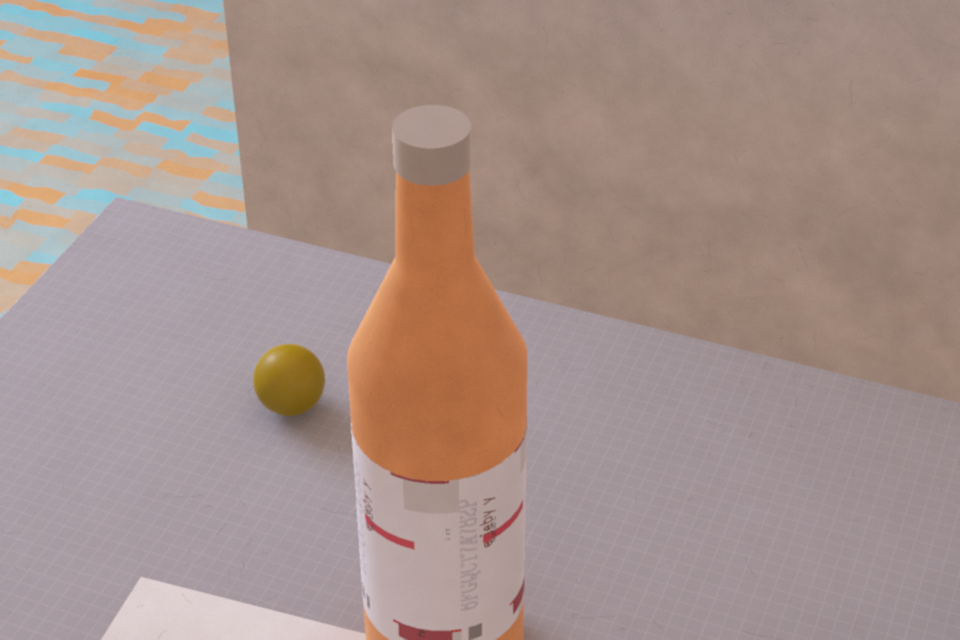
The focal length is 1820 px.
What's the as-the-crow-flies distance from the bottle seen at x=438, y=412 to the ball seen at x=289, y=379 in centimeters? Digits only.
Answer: 26.6
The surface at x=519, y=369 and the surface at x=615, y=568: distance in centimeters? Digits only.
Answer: 20.7
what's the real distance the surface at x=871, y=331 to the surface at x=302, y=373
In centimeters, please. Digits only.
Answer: 43.9
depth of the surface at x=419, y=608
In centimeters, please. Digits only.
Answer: 81.2
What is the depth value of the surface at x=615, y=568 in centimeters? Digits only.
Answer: 92.5
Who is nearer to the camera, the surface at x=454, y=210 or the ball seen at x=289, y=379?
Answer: surface at x=454, y=210
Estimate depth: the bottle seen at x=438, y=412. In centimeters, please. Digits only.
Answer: 73.7
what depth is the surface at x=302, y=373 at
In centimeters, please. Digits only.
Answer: 99.1
